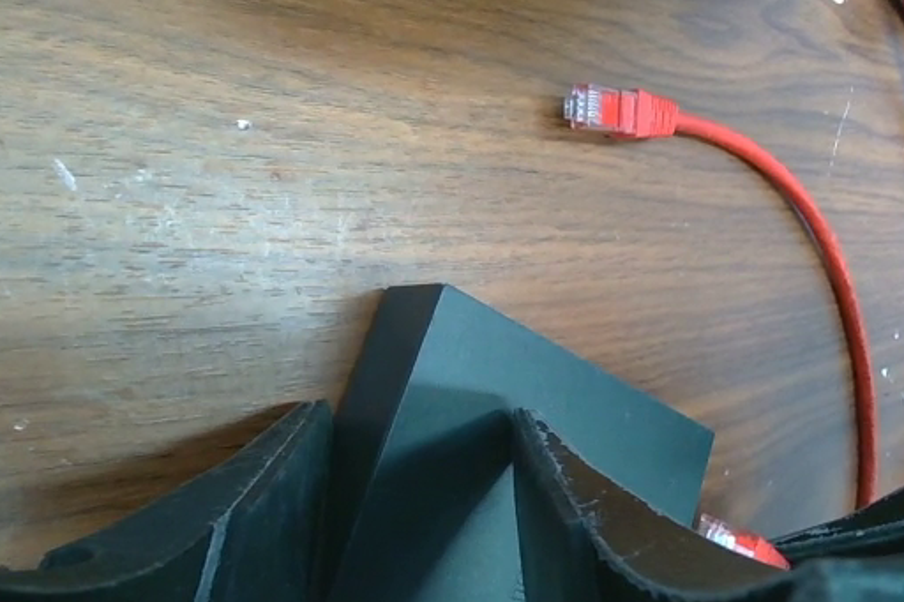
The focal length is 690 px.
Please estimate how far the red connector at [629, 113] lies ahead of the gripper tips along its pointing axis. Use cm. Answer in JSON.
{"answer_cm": 8.9}
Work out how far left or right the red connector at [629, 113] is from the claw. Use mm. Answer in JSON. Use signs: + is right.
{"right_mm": 57}
